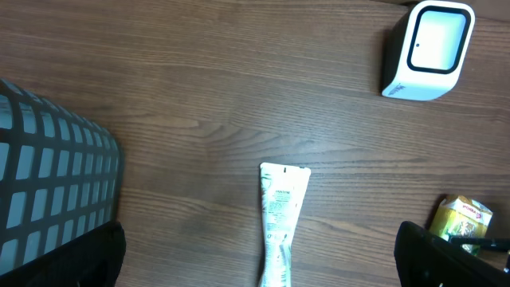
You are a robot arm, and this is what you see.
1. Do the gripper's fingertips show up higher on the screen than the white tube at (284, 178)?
no
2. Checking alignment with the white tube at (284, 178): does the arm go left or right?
right
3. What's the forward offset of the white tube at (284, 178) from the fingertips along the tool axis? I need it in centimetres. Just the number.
26.0
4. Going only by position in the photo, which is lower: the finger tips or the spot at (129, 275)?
the spot at (129, 275)
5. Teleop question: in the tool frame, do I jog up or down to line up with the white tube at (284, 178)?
down
